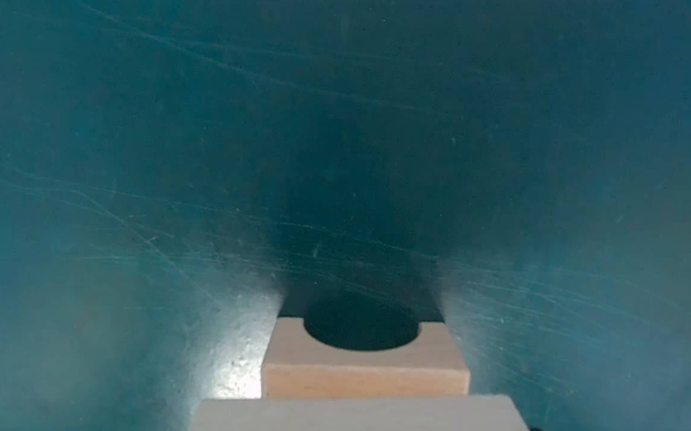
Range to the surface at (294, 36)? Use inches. 4.8
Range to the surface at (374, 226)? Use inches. 5.3
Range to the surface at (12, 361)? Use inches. 5.6
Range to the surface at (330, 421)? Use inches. 3.2
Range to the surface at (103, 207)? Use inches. 5.2
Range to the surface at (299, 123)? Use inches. 5.0
